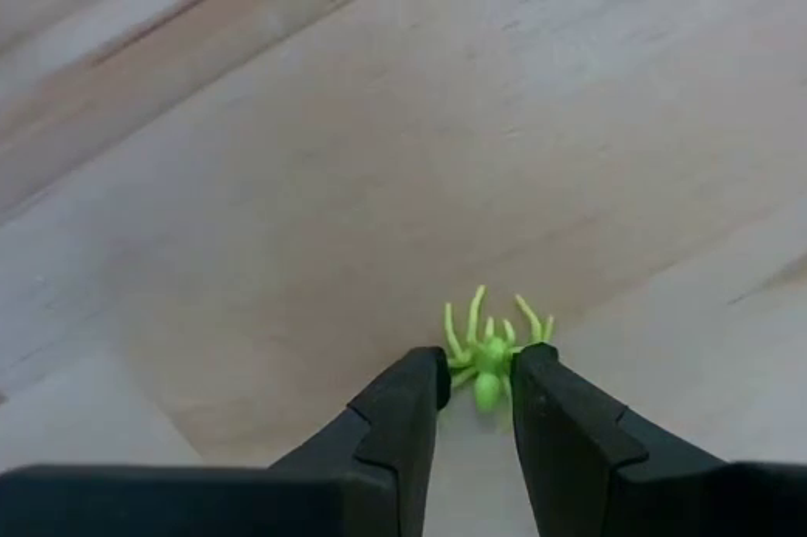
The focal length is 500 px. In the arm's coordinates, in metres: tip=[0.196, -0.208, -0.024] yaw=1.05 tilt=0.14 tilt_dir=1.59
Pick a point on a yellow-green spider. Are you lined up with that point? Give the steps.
Yellow-green spider: pixel (484, 372)
Spot straight below the gripper: (475, 369)
Error right in the image ~ -0.001 m
Error up in the image ~ 0.004 m
Image right, in the arm's axes = (cos(yaw), sin(yaw)) = (cos(1.05), sin(1.05)) = (0.498, 0.867)
Image up, in the arm's axes = (-sin(yaw), cos(yaw)) = (-0.867, 0.498)
Move = error right * image right + error up * image up = -0.001 * (0.498, 0.867) + 0.004 * (-0.867, 0.498) = (-0.004, 0.001) m
Target = tip + move = (0.196, -0.208) + (-0.004, 0.001) = (0.192, -0.207) m
Length of the move = sqrt((-0.004)**2 + 0.001**2) = 0.004 m
Lined up (within 0.02 m)? 0.004 < 0.02, so yes
